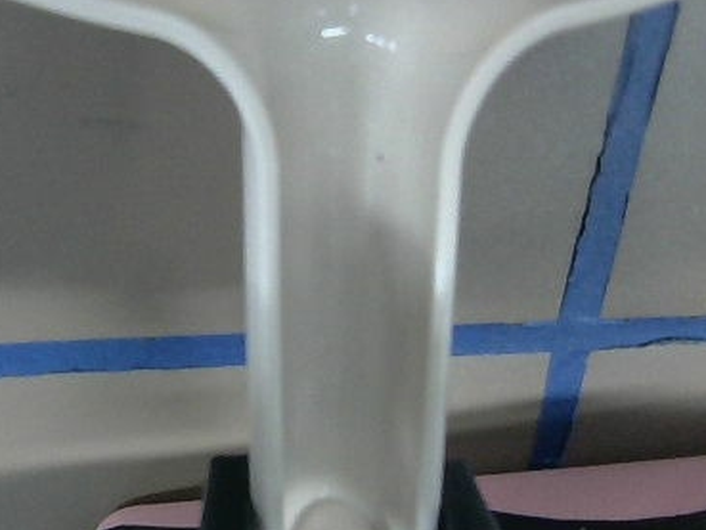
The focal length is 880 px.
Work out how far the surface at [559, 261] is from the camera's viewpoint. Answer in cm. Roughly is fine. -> 21
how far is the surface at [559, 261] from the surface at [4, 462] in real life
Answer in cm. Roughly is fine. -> 14
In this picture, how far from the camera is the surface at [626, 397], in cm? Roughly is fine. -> 23
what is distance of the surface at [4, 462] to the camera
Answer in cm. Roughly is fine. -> 21
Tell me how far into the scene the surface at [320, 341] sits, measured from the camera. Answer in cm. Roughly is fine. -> 14
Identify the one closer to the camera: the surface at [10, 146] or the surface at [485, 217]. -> surface at [10, 146]
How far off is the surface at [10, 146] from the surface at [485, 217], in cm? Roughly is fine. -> 10
